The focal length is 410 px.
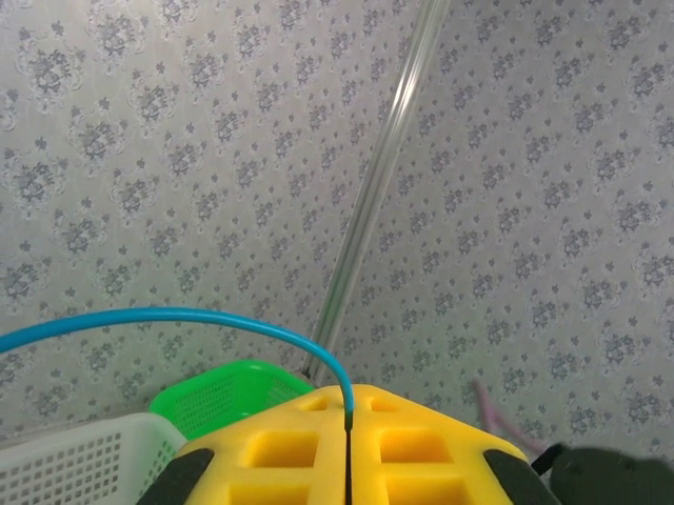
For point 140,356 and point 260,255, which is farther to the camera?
point 260,255

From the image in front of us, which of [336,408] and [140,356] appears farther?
[140,356]

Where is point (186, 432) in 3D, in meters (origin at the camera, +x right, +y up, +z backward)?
(-0.243, -0.282, -0.643)

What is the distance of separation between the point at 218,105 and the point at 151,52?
11.5 centimetres

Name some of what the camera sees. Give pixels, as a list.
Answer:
- blue cable (190, 312)

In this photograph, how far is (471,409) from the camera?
0.767 meters

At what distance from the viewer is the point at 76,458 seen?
1.539 feet

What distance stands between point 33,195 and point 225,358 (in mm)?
451

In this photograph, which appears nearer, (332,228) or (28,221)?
(28,221)

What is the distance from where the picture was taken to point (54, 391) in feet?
1.968

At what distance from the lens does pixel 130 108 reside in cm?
53.4

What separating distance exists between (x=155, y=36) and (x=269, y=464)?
23.47 inches

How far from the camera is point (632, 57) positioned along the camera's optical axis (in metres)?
0.622

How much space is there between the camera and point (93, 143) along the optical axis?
0.519m

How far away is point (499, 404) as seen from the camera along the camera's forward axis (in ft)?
2.407

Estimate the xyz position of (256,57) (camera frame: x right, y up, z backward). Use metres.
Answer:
(-0.132, 0.301, -0.631)

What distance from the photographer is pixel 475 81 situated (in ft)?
2.578

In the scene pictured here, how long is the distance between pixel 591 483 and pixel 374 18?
2.602 ft
